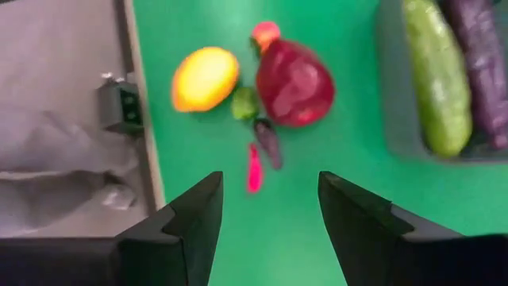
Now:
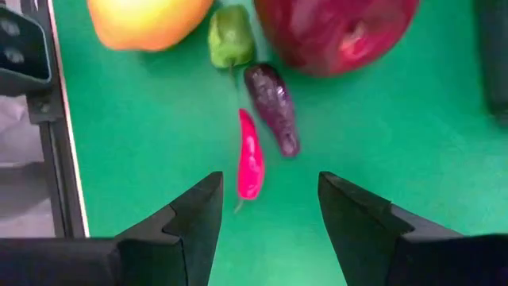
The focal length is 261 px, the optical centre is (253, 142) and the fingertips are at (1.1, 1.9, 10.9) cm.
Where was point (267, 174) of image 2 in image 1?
[265, 179]
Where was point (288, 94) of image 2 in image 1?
[276, 135]
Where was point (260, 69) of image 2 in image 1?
[261, 121]
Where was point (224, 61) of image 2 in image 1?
[241, 118]
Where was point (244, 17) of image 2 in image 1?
[252, 95]
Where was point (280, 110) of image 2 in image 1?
[272, 144]
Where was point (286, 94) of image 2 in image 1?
[275, 135]
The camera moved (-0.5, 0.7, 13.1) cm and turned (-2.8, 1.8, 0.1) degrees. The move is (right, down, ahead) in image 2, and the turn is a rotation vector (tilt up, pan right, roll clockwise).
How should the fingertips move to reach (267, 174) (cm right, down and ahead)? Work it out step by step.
Same point in image 1: (265, 179)
Lens distortion: small, but there's too little parallax to triangulate reliably
Depth by eye: about 16.4 cm
Right of the camera = (x - centre x) * depth / focal length = (267 - 253) * 16.4 / 261 = 0.9 cm
Down from the camera = (y - centre y) * depth / focal length = (174 - 142) * 16.4 / 261 = 2.0 cm
Offset = (right, down, depth) - fingertips = (0.9, 2.0, 16.4) - (1.1, 1.9, 10.9) = (-0.2, 0.1, 5.5) cm
Would the fingertips close on that exact spot? no
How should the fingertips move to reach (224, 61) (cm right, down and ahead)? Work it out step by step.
Same point in image 1: (241, 118)
Lens distortion: small
Without the rotation = (241, 118) rotated by (2.8, -1.8, -0.1) degrees = (233, 105)
Parallax in y = 105 - 61 = 44 px
Pixels from centre = 105 - 142 = -37 px
Depth = (focal length * move down - pixels from centre * move ahead) / parallax = (261 * 0.7 - (-37) * 13.1) / 44 = (182.7 - (-484.7)) / 44 = 667.4 / 44 = 15.2 cm
Right of the camera = (x - centre x) * depth / focal length = (224 - 253) * 15.2 / 261 = -1.7 cm
Down from the camera = (y - centre y) * depth / focal length = (61 - 142) * 15.2 / 261 = -4.7 cm
Offset = (right, down, depth) - fingertips = (-1.7, -4.7, 15.2) - (1.1, 1.9, 10.9) = (-2.8, -6.6, 4.3) cm
Would the fingertips close on that exact spot? no
